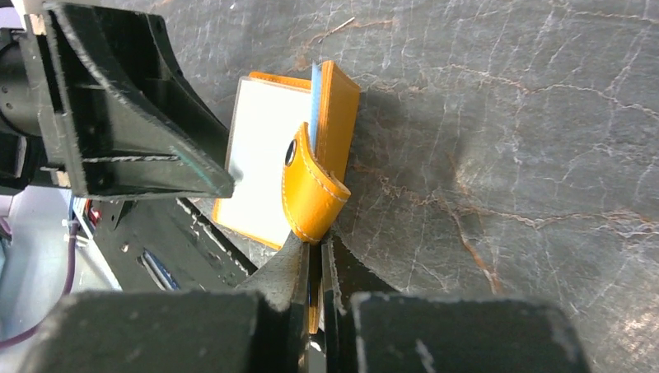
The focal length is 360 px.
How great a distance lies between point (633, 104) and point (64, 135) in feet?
0.831

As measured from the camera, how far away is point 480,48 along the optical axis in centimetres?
16.9

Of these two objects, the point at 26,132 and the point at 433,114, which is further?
the point at 26,132

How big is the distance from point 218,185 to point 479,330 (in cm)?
18.6

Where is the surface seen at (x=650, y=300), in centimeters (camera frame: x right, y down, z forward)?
(11.1, 3.9, 12.5)

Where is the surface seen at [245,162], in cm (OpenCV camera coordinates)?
(-4.9, -1.4, 20.9)

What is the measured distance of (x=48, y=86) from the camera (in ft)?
0.574

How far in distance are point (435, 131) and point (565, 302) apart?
0.297 feet

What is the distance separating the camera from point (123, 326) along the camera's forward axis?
0.031 metres

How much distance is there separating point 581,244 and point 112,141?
22.8 centimetres

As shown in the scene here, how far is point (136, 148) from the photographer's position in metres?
0.194

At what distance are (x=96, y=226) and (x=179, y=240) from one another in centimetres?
16.2

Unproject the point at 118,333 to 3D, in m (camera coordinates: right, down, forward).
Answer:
(-0.019, 0.013, 0.031)

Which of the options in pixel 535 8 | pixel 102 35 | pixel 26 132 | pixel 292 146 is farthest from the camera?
pixel 26 132

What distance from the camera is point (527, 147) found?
15.2 centimetres

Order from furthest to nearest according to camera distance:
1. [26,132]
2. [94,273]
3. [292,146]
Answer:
[94,273] → [26,132] → [292,146]

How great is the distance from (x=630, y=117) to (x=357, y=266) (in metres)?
0.121

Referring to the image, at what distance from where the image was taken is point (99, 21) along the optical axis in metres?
0.183

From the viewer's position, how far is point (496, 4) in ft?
0.547

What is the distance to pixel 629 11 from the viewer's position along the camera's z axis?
138 mm

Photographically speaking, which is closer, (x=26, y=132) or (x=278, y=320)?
(x=278, y=320)

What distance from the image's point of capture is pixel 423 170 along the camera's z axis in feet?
0.585

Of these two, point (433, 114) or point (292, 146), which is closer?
point (292, 146)
